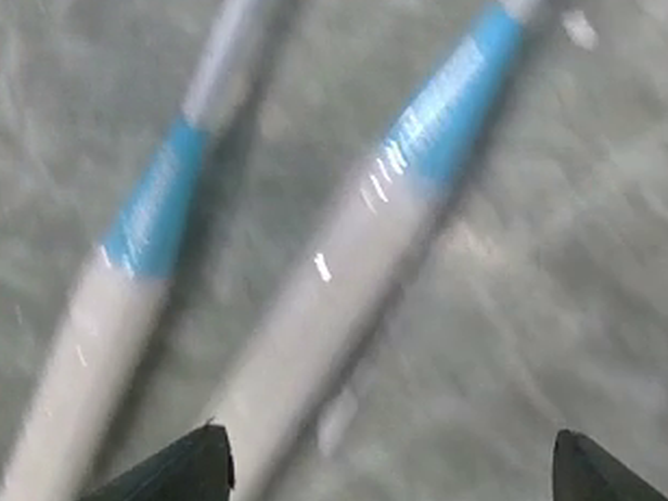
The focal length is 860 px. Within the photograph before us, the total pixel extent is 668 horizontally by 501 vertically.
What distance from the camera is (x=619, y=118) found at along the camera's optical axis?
0.722ft

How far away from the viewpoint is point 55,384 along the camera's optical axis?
28.5cm

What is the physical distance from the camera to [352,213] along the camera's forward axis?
22.9cm

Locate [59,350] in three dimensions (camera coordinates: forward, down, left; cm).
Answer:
(28.3, 3.3, 8.8)

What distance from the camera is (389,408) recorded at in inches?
10.35

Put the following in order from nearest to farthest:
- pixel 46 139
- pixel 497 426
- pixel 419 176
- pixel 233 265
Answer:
pixel 419 176, pixel 497 426, pixel 233 265, pixel 46 139

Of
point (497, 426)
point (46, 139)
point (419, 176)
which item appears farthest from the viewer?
point (46, 139)

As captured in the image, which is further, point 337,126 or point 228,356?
point 228,356

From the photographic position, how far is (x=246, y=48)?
0.259 meters

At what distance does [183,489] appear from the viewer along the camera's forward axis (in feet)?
0.398

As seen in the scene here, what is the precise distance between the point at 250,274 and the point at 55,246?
7.7 cm

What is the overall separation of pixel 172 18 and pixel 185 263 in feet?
0.247

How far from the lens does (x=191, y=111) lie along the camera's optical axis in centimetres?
25.5

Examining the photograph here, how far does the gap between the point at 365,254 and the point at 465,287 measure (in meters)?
0.034

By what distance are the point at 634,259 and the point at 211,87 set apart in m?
0.129

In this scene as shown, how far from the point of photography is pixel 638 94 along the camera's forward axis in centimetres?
21.7

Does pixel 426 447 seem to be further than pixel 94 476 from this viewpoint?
No

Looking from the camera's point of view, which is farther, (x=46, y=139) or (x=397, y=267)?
(x=46, y=139)

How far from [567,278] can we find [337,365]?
7.3cm

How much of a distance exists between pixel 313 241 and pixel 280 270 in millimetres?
33

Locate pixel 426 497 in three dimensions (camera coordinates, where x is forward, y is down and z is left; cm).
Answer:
(26.3, 7.8, -2.9)

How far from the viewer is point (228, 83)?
26.1 cm

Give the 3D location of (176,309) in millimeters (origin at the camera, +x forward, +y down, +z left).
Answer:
(290, 20, 52)
